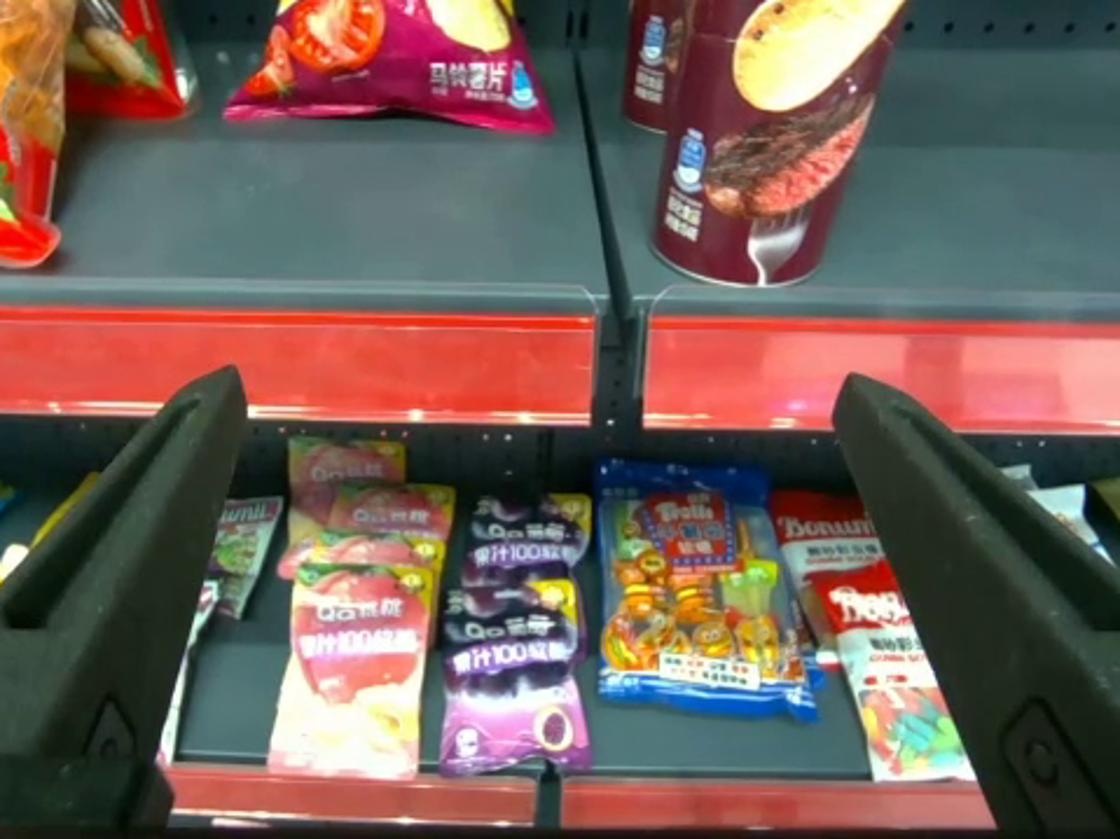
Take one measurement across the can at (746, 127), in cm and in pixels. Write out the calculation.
Physical span ≈ 6.3 cm
Opposite edges: (668, 113), (857, 149)
Apparent span = √((857 - 668)² + (149 - 113)²) = 192 px
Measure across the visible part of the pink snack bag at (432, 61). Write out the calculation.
Physical span ≈ 13.2 cm
Opposite edges: (265, 55), (531, 66)
Apparent span = √((531 - 265)² + (66 - 55)²) = 266 px
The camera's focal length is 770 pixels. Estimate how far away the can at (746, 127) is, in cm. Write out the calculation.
Depth = focal length × physical span / apparent span = 770 × 6.3 / 192 = 25.3 cm
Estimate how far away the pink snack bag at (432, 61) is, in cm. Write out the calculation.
Depth = focal length × physical span / apparent span = 770 × 13.2 / 266 = 38.2 cm
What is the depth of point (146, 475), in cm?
10.0
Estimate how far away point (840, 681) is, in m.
0.590
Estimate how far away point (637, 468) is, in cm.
69.5
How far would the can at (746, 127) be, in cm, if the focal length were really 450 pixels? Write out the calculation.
Depth = focal length × physical span / apparent span = 450 × 6.3 / 192 = 14.8 cm
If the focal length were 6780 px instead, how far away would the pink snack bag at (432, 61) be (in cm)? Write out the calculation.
Depth = focal length × physical span / apparent span = 6780 × 13.2 / 266 = 336.5 cm
